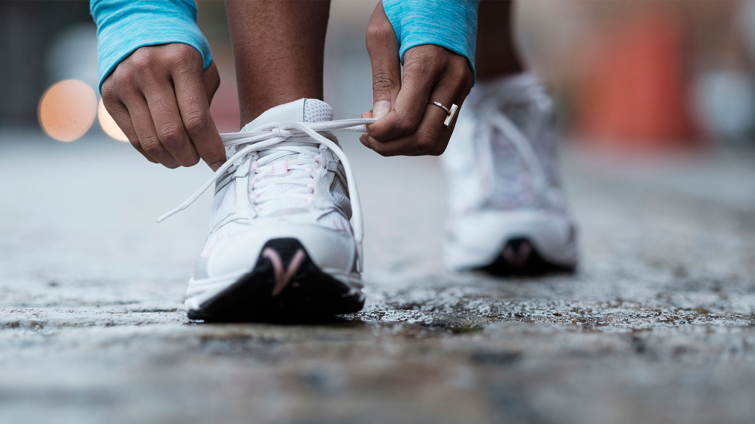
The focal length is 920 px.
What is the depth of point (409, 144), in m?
0.55
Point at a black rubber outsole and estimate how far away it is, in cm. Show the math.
Location: (282, 297)
Edge pixels: (187, 312), (359, 293)
Span in the image = sqrt((359 - 187)^2 + (312 - 293)^2) = 173 px
True span ≈ 9.4 cm
Distance from the camera = focal length * true span / span in the image = 920 * 9.4 / 173 = 50.0 cm
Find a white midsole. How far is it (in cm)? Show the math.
Location: (509, 229)
Edge pixels: (444, 243), (571, 234)
Span in the image = sqrt((571 - 444)^2 + (243 - 234)^2) = 127 px
True span ≈ 10.6 cm
Distance from the camera = focal length * true span / span in the image = 920 * 10.6 / 127 = 76.8 cm
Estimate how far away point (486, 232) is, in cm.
76.3
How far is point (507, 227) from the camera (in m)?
0.76
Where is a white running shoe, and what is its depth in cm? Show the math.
Location: (282, 221)
Edge pixels: (256, 318), (312, 99)
Span in the image = sqrt((312 - 256)^2 + (318 - 99)^2) = 226 px
True span ≈ 12.9 cm
Distance from the camera = focal length * true span / span in the image = 920 * 12.9 / 226 = 52.5 cm
